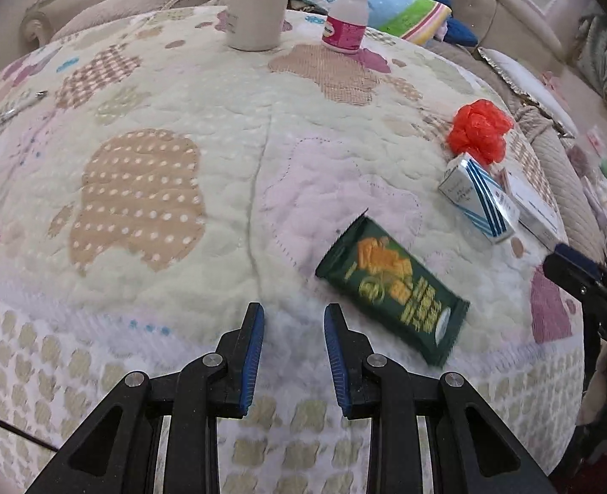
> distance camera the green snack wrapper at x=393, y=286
approximately 0.134m
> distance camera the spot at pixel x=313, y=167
approximately 0.171m
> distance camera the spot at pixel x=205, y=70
approximately 0.197m
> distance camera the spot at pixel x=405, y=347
approximately 0.134m
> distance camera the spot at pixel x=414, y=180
approximately 0.186m
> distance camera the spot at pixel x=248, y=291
approximately 0.132m
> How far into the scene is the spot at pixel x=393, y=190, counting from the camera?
approximately 0.177m
